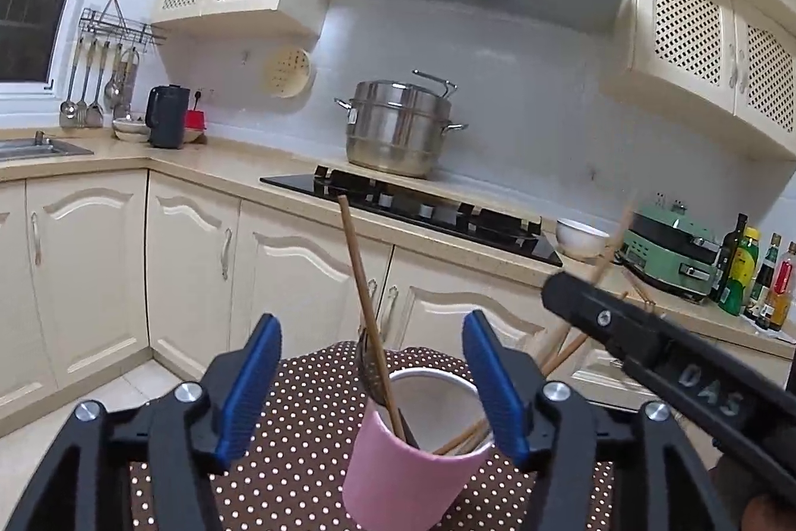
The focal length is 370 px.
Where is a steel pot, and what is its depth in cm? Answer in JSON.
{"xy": [398, 123], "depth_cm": 93.2}
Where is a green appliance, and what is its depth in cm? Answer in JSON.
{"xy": [665, 249], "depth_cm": 67.2}
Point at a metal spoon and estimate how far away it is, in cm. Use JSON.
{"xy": [94, 112], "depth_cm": 115.4}
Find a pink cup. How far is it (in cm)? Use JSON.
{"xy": [398, 488], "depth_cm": 17.2}
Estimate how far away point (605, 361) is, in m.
0.630
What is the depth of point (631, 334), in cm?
8.3
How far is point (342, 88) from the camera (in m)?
1.342
